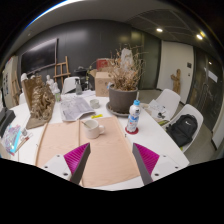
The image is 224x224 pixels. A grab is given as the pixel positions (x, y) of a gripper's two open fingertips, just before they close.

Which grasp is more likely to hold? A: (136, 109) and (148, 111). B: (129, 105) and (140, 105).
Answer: B

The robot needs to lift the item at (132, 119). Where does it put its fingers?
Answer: [[130, 105], [141, 106]]

